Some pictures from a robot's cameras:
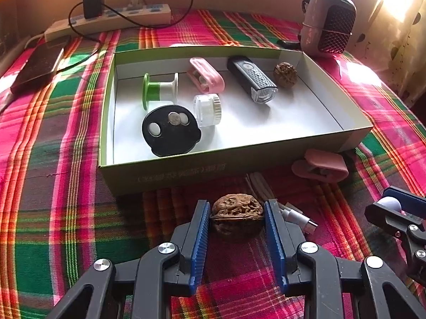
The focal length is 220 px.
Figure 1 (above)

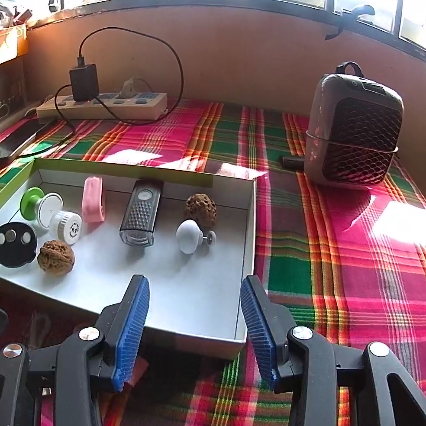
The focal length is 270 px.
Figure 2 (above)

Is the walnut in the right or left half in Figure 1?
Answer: right
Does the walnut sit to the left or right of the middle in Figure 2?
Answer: left
